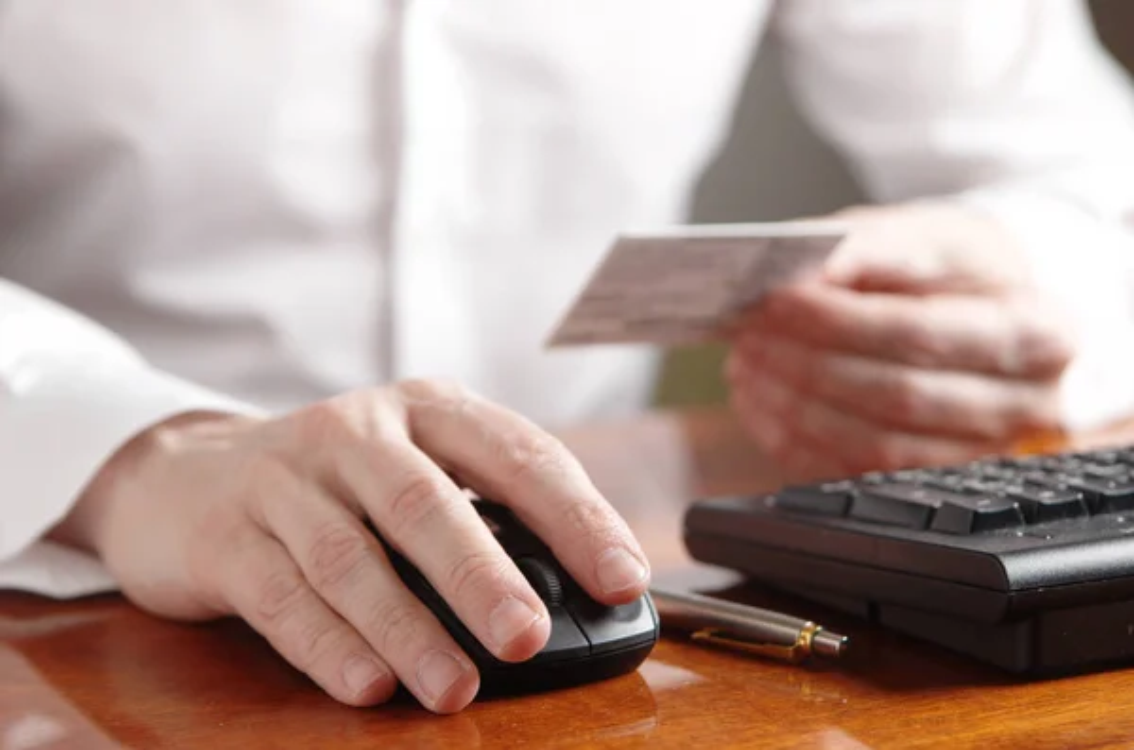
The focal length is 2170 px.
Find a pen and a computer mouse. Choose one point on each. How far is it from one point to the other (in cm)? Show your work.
Pen: at (745, 626), depth ~ 57.3 cm
Computer mouse: at (567, 607), depth ~ 54.8 cm
Offset in the image plane ~ 4.7 cm
Depth offset = 57.3 - 54.8 = 2.5 cm
Total distance = sqrt(offset in the image plane**2 + depth offset**2) = sqrt(4.7**2 + 2.5**2) = 5.3 cm
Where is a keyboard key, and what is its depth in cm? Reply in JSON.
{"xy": [976, 514], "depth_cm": 55.8}
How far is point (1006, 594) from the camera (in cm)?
53.0
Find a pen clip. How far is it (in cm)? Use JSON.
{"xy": [760, 647], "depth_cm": 56.9}
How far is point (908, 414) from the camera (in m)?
0.857
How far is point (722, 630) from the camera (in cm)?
58.0
